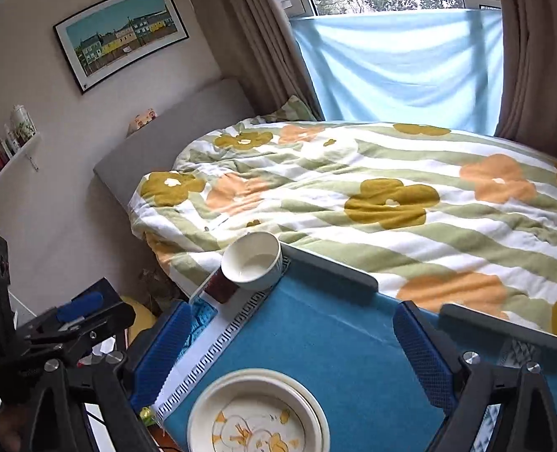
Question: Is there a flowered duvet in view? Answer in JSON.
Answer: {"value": true}

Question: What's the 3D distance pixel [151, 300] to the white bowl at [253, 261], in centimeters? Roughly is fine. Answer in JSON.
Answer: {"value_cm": 123}

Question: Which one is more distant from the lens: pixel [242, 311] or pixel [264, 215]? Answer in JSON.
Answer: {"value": "pixel [264, 215]"}

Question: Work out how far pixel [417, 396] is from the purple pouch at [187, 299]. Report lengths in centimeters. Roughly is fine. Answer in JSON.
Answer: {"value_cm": null}

